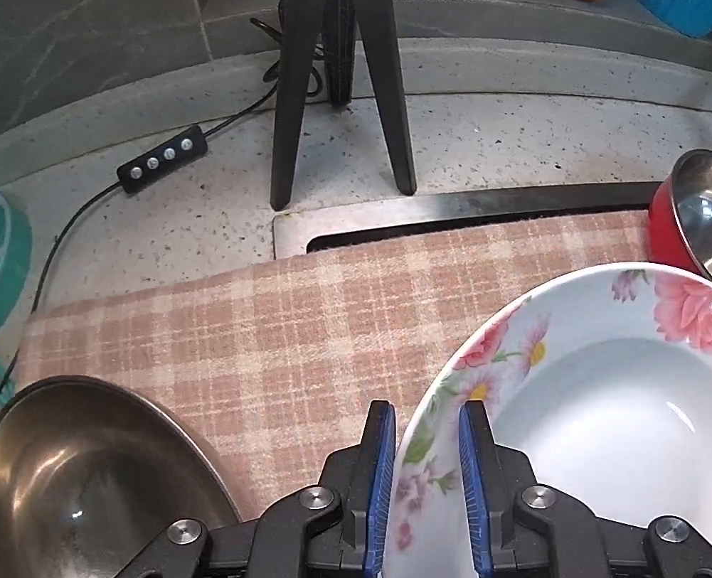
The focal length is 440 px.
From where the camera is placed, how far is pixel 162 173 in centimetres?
28.8

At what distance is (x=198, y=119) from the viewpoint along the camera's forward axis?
0.981 ft

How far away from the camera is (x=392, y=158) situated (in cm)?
25.2

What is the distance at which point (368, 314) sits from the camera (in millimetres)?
223

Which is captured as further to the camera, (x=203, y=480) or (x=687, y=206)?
(x=687, y=206)

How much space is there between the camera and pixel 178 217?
0.919 ft

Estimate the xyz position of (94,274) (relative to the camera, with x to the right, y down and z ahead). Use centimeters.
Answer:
(-18.4, -1.1, 26.7)

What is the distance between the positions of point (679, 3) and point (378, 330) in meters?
0.353

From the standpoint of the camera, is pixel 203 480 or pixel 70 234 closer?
pixel 203 480

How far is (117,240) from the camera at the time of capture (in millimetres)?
275

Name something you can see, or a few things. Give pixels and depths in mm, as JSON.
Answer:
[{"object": "white flowered deep plate", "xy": [614, 440], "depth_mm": 133}, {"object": "large steel bowl", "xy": [88, 497], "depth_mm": 154}, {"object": "black tripod", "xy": [341, 63], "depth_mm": 247}, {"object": "checked cloth", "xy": [266, 340], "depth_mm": 219}]

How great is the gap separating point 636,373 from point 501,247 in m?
0.117

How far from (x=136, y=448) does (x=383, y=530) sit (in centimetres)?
12.0

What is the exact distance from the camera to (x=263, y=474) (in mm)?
194

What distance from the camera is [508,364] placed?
0.126 meters

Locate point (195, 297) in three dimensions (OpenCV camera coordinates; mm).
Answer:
(-88, 4, 228)

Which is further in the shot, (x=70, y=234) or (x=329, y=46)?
(x=70, y=234)

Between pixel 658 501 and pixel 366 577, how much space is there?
5.25 inches
